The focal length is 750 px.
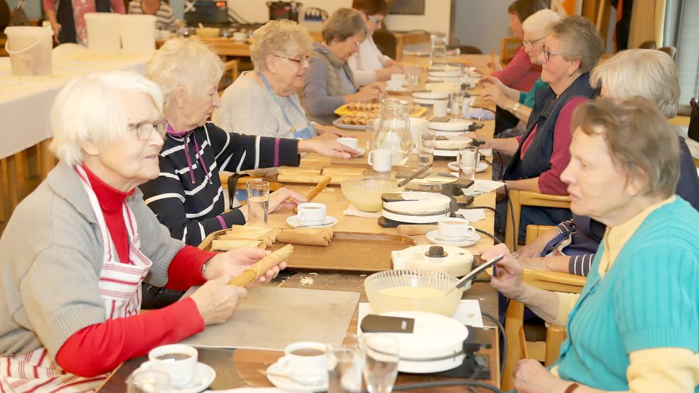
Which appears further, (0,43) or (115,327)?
(0,43)

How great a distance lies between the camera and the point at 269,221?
7.39 ft

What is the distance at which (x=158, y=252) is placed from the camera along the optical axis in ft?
6.40

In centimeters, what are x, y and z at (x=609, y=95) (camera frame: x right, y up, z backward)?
(81, 32, -234)

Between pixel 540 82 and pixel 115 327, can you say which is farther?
pixel 540 82

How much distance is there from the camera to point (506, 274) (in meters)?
1.82

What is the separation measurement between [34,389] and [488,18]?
9062 millimetres

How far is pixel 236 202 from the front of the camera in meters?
3.25

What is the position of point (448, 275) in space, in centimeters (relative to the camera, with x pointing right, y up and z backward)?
(21, -17, -159)

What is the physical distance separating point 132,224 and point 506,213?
6.56 ft

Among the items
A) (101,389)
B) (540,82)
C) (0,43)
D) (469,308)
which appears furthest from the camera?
(0,43)

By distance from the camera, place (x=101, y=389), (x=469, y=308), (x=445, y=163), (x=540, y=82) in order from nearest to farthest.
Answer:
(x=101, y=389)
(x=469, y=308)
(x=445, y=163)
(x=540, y=82)

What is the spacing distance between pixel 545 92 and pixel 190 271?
2341 millimetres

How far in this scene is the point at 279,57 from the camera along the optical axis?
132 inches

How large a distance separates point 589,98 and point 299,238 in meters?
1.66

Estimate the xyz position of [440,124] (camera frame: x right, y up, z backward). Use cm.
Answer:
(44, 35, -358)

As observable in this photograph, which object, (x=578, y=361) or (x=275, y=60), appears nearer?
(x=578, y=361)

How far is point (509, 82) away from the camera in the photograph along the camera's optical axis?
5.57 meters

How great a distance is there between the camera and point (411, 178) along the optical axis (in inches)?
98.3

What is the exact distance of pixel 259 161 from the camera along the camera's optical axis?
2.99 metres

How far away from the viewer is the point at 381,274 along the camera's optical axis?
1604 millimetres

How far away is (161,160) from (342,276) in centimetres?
82

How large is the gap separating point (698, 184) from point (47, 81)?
12.0 feet
